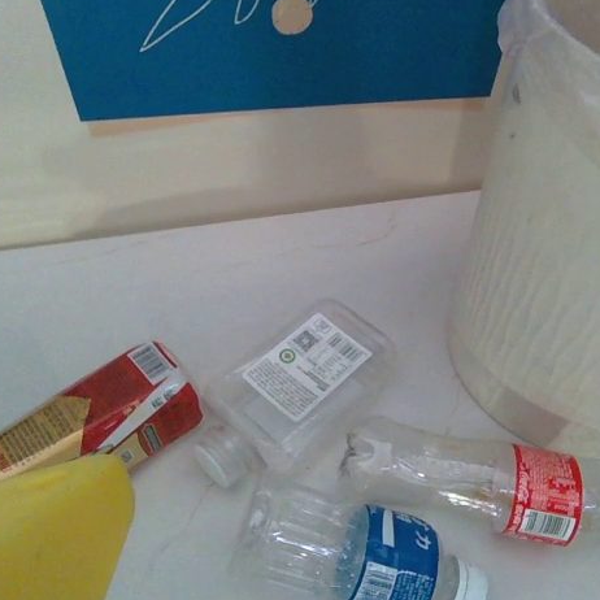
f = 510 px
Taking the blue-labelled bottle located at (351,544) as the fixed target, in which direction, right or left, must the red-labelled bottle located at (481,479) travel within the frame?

left

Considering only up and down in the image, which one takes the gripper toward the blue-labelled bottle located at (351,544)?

down

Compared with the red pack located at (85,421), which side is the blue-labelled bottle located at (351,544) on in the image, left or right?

right

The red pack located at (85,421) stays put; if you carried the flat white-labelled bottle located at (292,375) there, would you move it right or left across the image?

left

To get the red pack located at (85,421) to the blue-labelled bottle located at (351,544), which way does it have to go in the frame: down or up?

down

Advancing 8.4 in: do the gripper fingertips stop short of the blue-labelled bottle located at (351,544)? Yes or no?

no

